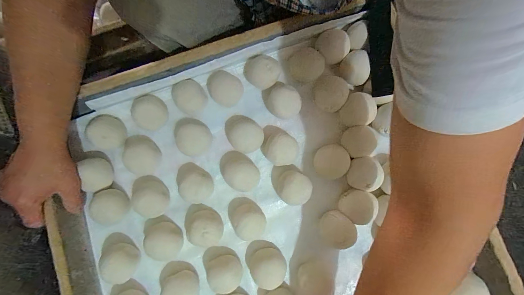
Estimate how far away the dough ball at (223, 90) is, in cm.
40.3
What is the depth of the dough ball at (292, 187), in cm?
36.7
